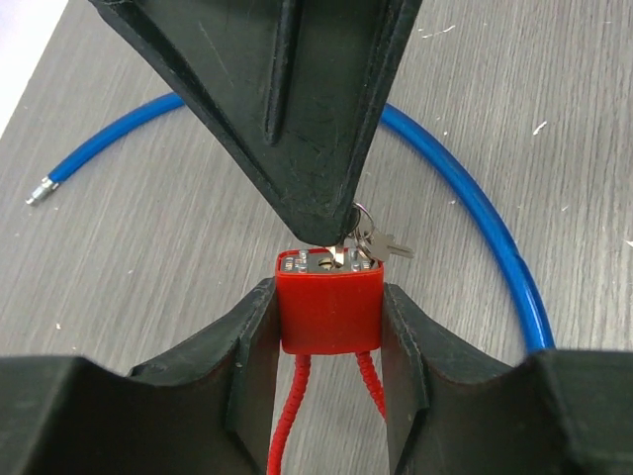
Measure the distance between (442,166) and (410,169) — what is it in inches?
0.86

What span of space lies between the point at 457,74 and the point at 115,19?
0.733 feet

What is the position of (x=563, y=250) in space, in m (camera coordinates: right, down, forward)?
(0.121, 0.007, 0.202)

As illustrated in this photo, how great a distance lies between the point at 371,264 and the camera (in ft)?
0.432

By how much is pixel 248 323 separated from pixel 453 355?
0.049 meters

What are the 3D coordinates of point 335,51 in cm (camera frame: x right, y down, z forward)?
(0.4, -4.1, 9.4)

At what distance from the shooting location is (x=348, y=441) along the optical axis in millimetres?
217

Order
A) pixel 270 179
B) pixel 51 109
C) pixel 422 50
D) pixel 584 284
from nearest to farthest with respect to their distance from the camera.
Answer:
pixel 270 179
pixel 584 284
pixel 422 50
pixel 51 109

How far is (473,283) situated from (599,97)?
120mm

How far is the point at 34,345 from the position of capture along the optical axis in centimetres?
34.2

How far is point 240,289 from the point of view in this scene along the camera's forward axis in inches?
10.89

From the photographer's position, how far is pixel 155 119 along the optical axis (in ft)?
1.214

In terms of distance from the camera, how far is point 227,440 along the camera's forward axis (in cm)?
7.5

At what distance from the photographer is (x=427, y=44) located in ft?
0.907

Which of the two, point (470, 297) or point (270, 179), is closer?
point (270, 179)

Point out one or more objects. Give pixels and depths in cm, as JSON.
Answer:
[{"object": "key", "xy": [338, 254], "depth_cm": 13.3}, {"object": "red padlock", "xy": [329, 312], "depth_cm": 13.2}]

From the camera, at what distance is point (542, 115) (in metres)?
0.228

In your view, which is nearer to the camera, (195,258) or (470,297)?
(470,297)
